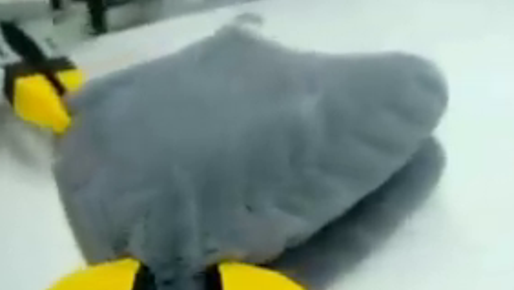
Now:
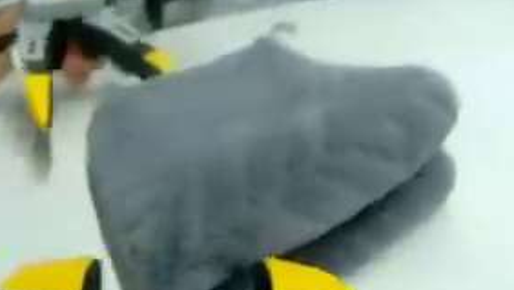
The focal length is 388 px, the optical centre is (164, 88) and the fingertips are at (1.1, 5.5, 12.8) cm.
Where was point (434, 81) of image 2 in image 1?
[424, 68]
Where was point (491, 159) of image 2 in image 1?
[476, 153]
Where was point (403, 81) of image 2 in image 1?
[394, 68]
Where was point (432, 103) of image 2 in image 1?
[424, 90]
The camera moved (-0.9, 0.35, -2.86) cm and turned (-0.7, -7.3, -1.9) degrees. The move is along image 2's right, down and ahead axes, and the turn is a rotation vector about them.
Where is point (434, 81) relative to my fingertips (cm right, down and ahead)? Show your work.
In image 1: (424, 68)
Lens distortion: too large to triangulate
Depth by eye ~ 13.9 cm
Right of the camera ~ 11.7 cm
Down from the camera ~ -0.3 cm
Offset = (right, down, depth) - fingertips = (11.7, -0.3, 13.9) - (1.1, 5.5, 12.8) = (10.6, -5.8, 1.1) cm
Between the fingers? no
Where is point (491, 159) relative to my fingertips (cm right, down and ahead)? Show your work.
In image 1: (476, 153)
Lens distortion: too large to triangulate
Depth by eye ~ 18.5 cm
Right of the camera ~ 21.5 cm
Down from the camera ~ 4.7 cm
Offset = (right, down, depth) - fingertips = (21.5, 4.7, 18.5) - (1.1, 5.5, 12.8) = (20.4, -0.8, 5.7) cm
Between the fingers? no
